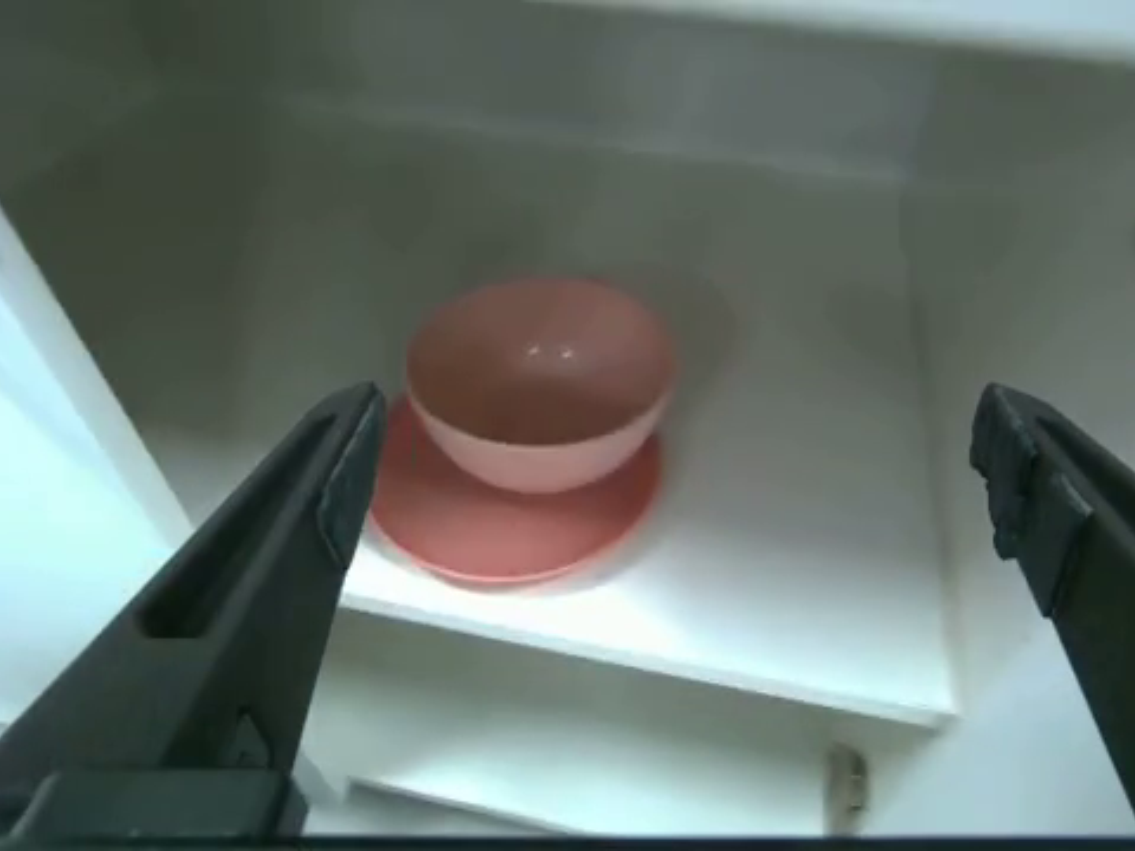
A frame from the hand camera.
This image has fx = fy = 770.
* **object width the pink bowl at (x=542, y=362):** 12.8cm.
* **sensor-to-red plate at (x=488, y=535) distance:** 37.8cm.
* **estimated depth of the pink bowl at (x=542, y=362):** 43.8cm.
